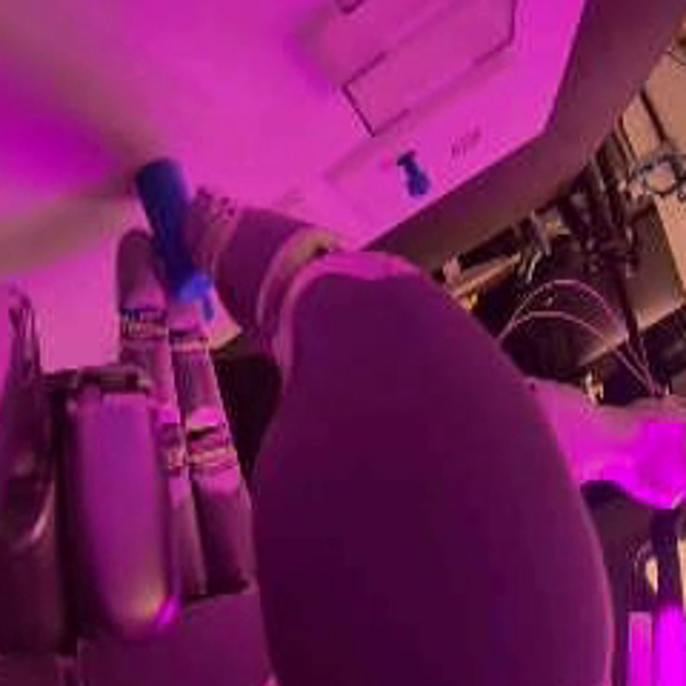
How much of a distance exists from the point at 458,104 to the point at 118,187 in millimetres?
175

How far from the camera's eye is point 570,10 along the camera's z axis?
161mm

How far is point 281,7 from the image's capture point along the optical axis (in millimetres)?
99

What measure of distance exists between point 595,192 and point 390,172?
22.81 inches

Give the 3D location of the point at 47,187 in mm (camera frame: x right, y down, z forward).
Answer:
(-96, -44, 99)

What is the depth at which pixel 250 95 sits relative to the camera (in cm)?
12.4

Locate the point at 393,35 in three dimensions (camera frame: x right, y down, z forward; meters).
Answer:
(0.018, -0.078, 0.109)

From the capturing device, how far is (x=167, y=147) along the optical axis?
122 mm

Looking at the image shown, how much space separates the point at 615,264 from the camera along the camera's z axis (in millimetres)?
632

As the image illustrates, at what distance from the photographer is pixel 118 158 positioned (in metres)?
0.11

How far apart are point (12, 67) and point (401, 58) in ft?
0.39

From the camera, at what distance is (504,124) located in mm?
257

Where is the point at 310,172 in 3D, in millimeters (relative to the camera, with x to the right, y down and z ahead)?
(-15, -71, 192)

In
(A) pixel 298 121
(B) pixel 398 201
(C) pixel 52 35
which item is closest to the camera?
(C) pixel 52 35

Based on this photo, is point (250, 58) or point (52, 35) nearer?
point (52, 35)

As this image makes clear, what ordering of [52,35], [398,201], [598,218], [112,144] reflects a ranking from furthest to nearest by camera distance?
[598,218] > [398,201] > [112,144] > [52,35]

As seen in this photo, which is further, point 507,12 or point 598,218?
point 598,218

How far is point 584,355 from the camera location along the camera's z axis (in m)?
1.40

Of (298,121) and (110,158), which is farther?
(298,121)

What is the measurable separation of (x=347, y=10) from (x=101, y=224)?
113mm

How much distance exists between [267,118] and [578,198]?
0.70 metres

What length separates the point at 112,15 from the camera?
71 mm
